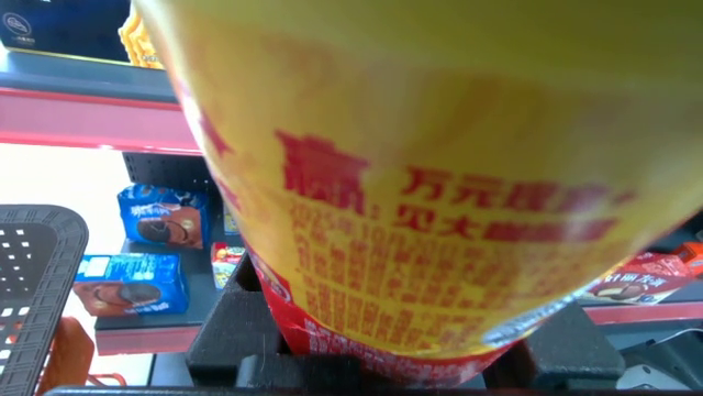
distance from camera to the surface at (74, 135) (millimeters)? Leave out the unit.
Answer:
259
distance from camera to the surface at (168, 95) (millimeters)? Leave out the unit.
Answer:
273
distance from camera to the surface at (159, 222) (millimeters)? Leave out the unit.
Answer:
568
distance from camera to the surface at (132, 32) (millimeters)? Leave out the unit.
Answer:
272
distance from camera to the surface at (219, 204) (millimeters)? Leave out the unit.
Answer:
625
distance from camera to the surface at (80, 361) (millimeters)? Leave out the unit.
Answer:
270
